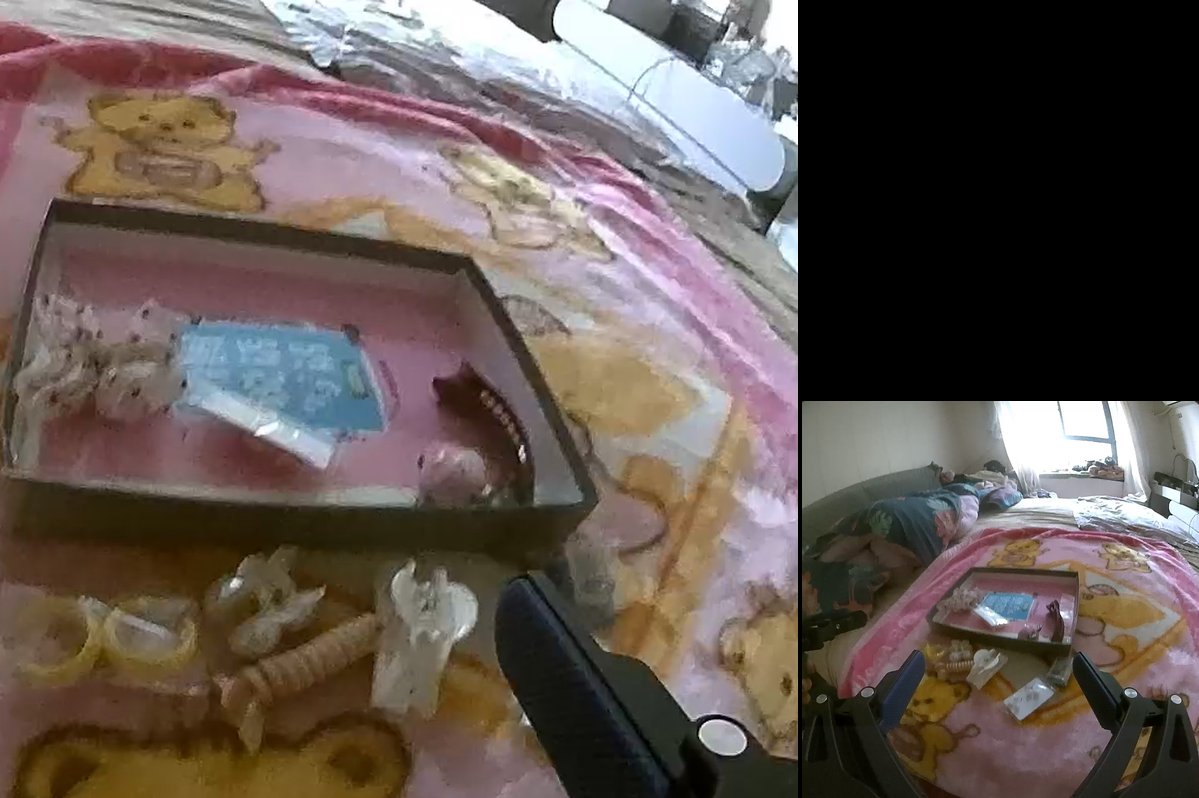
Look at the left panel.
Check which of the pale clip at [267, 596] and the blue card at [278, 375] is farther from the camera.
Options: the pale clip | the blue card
the blue card
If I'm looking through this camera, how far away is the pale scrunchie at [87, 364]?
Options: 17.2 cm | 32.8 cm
32.8 cm
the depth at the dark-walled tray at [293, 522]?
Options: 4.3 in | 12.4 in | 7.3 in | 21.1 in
12.4 in
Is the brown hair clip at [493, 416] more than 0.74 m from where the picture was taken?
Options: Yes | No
No
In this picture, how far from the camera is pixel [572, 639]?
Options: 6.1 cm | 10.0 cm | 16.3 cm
10.0 cm
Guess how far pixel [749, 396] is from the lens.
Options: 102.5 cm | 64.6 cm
64.6 cm
